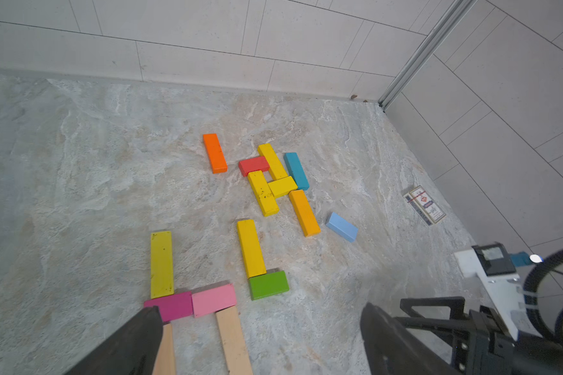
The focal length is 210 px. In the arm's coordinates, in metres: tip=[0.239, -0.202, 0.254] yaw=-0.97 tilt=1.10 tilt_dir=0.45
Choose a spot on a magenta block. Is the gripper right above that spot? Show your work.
Magenta block: pixel (169, 305)
Where the gripper would land: (212, 338)
Gap right in the picture ≈ -0.063 m
Gap up in the picture ≈ 0.035 m
Picture right, in the arm's axes = (cos(yaw), sin(yaw)) = (cos(-0.97), sin(-0.97)) = (0.565, -0.825)
Picture up, in the arm's axes = (-sin(yaw), cos(yaw)) = (0.825, 0.565)
Move = gap right × picture right + gap up × picture up = -0.063 × (0.565, -0.825) + 0.035 × (0.825, 0.565) = (-0.007, 0.072) m
New position = tip + move = (0.239, -0.202) + (-0.007, 0.072) = (0.232, -0.130) m
Length of the move = √((-0.007)² + 0.072²) = 0.072 m
Lined up (within 0.02 m)? 0.072 ≥ 0.02, so no
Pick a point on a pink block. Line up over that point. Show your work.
Pink block: pixel (214, 298)
Where the gripper would land: (212, 338)
Gap right in the picture ≈ -0.005 m
Gap up in the picture ≈ 0.044 m
Picture right, in the arm's axes = (cos(yaw), sin(yaw)) = (cos(-0.97), sin(-0.97)) = (0.565, -0.825)
Picture up, in the arm's axes = (-sin(yaw), cos(yaw)) = (0.825, 0.565)
Move = gap right × picture right + gap up × picture up = -0.005 × (0.565, -0.825) + 0.044 × (0.825, 0.565) = (0.033, 0.029) m
New position = tip + move = (0.239, -0.202) + (0.033, 0.029) = (0.272, -0.173) m
Length of the move = √(0.033² + 0.029²) = 0.044 m
Lined up before moving (within 0.02 m)? 0.044 ≥ 0.02, so no
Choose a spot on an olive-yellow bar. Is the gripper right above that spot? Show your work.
Olive-yellow bar: pixel (162, 263)
Where the gripper would land: (212, 338)
Gap right in the picture ≈ -0.084 m
Gap up in the picture ≈ 0.085 m
Picture right, in the arm's axes = (cos(yaw), sin(yaw)) = (cos(-0.97), sin(-0.97)) = (0.565, -0.825)
Picture up, in the arm's axes = (-sin(yaw), cos(yaw)) = (0.825, 0.565)
Move = gap right × picture right + gap up × picture up = -0.084 × (0.565, -0.825) + 0.085 × (0.825, 0.565) = (0.023, 0.117) m
New position = tip + move = (0.239, -0.202) + (0.023, 0.117) = (0.262, -0.085) m
Length of the move = √(0.023² + 0.117²) = 0.119 m
Lined up (within 0.02 m)? 0.119 ≥ 0.02, so no
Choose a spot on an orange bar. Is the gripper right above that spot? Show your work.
Orange bar: pixel (214, 152)
Where the gripper would land: (212, 338)
Gap right in the picture ≈ -0.036 m
Gap up in the picture ≈ 0.292 m
Picture right, in the arm's axes = (cos(yaw), sin(yaw)) = (cos(-0.97), sin(-0.97)) = (0.565, -0.825)
Picture up, in the arm's axes = (-sin(yaw), cos(yaw)) = (0.825, 0.565)
Move = gap right × picture right + gap up × picture up = -0.036 × (0.565, -0.825) + 0.292 × (0.825, 0.565) = (0.221, 0.195) m
New position = tip + move = (0.239, -0.202) + (0.221, 0.195) = (0.460, -0.007) m
Length of the move = √(0.221² + 0.195²) = 0.295 m
Lined up (within 0.02 m)? 0.295 ≥ 0.02, so no
